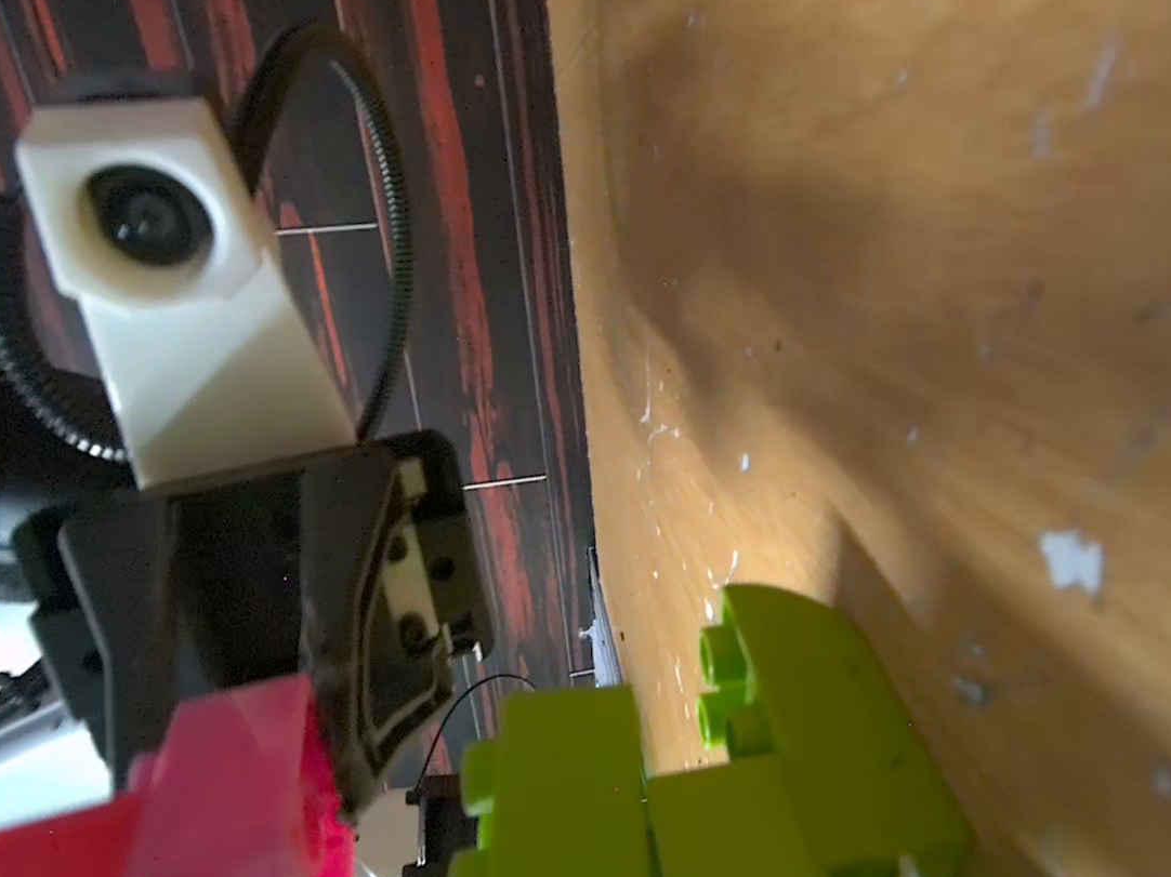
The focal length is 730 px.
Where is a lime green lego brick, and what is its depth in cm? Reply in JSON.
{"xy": [820, 713], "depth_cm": 9.9}
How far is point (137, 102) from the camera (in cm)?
13.8
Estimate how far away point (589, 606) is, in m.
0.813
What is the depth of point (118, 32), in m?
0.547
